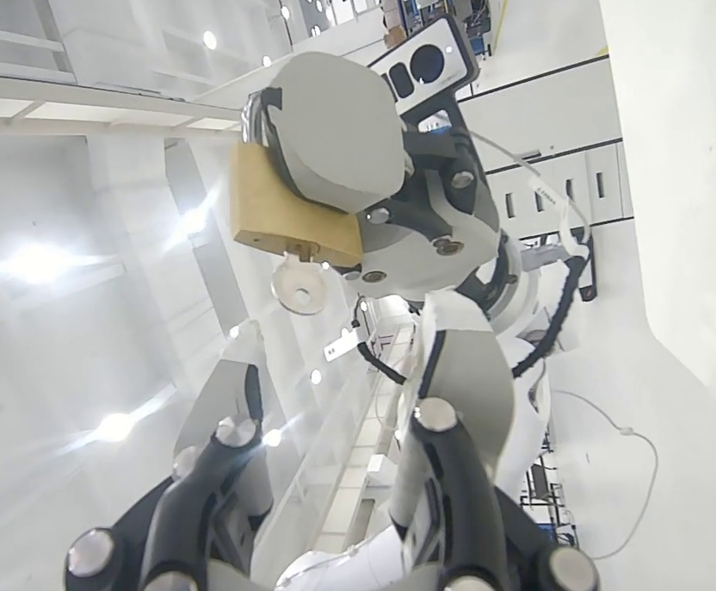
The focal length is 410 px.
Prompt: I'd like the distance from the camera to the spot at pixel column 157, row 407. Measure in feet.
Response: Around 12.3 feet

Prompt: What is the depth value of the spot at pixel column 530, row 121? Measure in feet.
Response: Around 7.2 feet

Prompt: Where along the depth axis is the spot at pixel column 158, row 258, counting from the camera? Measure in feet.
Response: Around 12.9 feet

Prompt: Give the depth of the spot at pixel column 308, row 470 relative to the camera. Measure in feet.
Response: Around 17.4 feet

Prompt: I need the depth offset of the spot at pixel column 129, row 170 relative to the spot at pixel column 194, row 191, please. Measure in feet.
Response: Around -2.5 feet

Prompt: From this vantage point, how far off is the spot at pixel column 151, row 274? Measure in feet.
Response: Around 12.5 feet

